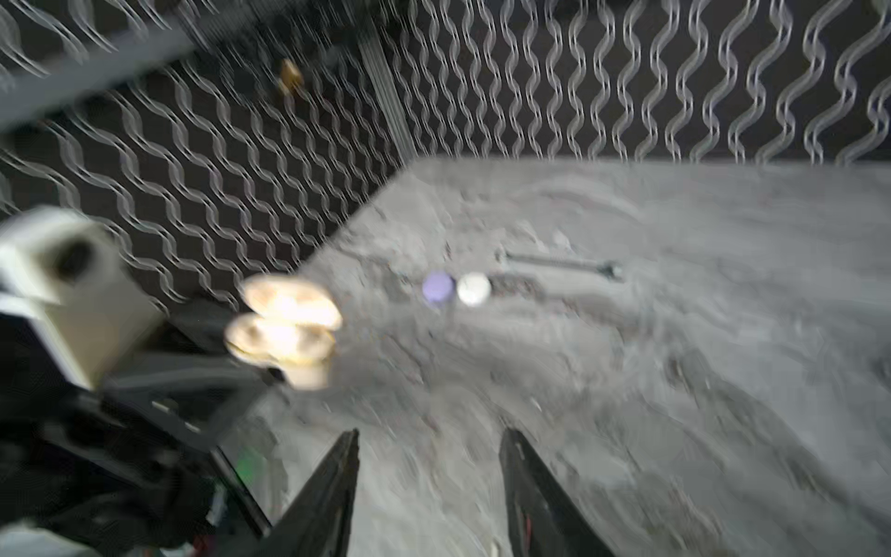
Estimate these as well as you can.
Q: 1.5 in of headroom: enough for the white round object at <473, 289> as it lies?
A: Yep.
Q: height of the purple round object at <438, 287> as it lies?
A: Approx. 0.8 in.
